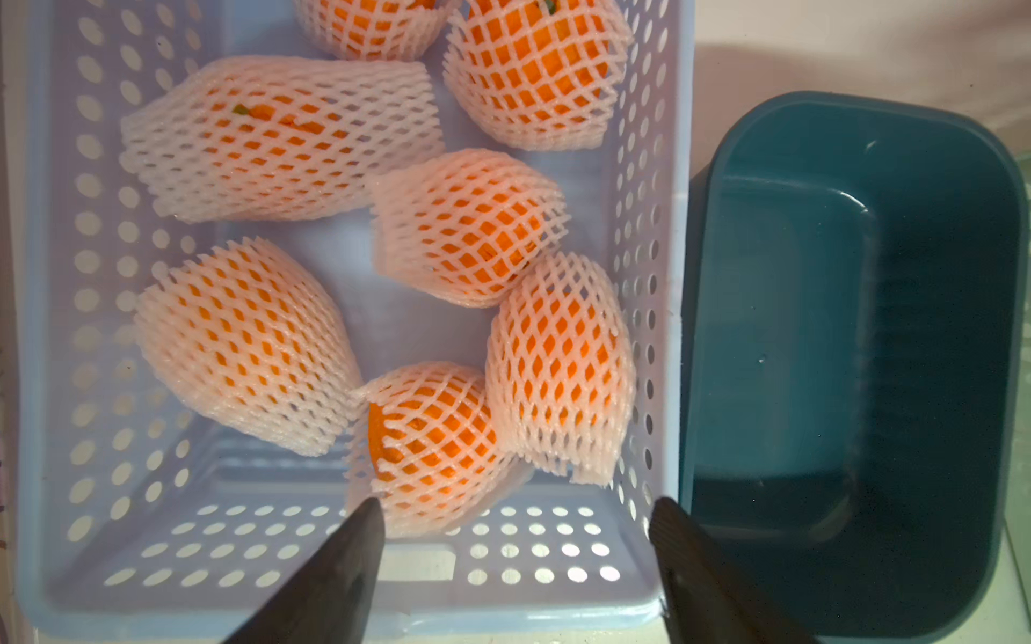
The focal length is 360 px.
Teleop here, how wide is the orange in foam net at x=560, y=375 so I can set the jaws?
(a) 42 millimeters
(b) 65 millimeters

(b)

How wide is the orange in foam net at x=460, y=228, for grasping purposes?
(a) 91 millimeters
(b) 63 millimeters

(a)

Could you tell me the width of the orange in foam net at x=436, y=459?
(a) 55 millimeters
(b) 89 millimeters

(a)

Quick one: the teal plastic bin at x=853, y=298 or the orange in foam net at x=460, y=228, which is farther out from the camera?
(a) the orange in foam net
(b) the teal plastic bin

(b)

